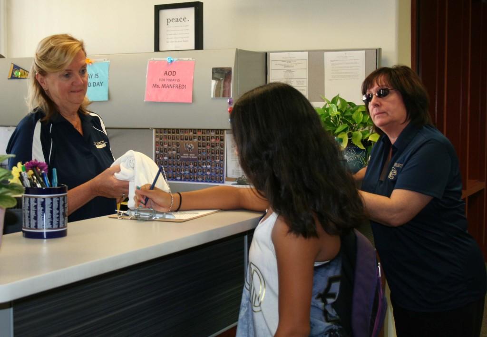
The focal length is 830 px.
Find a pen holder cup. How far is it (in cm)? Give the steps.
Pixel: (44, 212)
Endpoints: (39, 238), (50, 187)
Span in the image = √((50 - 39)² + (238 - 187)²) = 52 px
True span ≈ 13.6 cm
Depth = focal length × true span / span in the image = 830 × 13.6 / 52 = 217.1 cm
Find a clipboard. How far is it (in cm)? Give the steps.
Pixel: (177, 215)
Endpoints: (109, 217), (220, 209)
Span in the image = √((220 - 109)² + (217 - 209)²) = 111 px
True span ≈ 33.5 cm
Depth = focal length × true span / span in the image = 830 × 33.5 / 111 = 250.5 cm
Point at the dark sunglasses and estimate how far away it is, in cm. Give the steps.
Pixel: (378, 94)
Endpoints: (362, 100), (394, 89)
Span in the image = √((394 - 362)² + (100 - 89)²) = 34 px
True span ≈ 12.1 cm
Depth = focal length × true span / span in the image = 830 × 12.1 / 34 = 295.4 cm
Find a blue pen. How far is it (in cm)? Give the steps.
Pixel: (154, 183)
Endpoints: (144, 204), (161, 165)
Span in the image = √((161 - 144)² + (204 - 165)²) = 43 px
True span ≈ 13.0 cm
Depth = focal length × true span / span in the image = 830 × 13.0 / 43 = 250.9 cm
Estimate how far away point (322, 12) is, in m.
4.00
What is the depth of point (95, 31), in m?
4.59
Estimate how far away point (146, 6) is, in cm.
443.2
